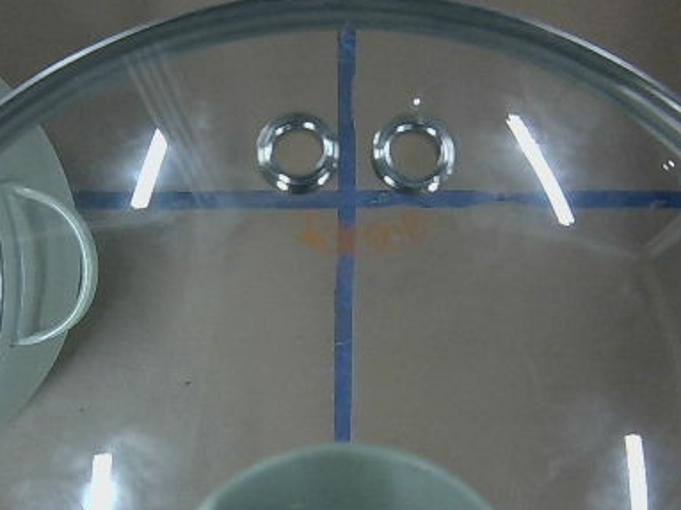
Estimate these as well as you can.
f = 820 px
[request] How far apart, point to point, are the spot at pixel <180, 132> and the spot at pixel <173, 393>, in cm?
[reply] 15.3 centimetres
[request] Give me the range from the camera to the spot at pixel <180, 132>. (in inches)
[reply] 18.2 inches
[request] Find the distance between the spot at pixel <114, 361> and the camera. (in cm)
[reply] 47.8 centimetres
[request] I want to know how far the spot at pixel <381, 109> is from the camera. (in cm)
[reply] 46.6 centimetres
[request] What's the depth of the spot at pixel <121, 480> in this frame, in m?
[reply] 0.487 metres
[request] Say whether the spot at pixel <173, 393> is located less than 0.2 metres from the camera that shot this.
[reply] no
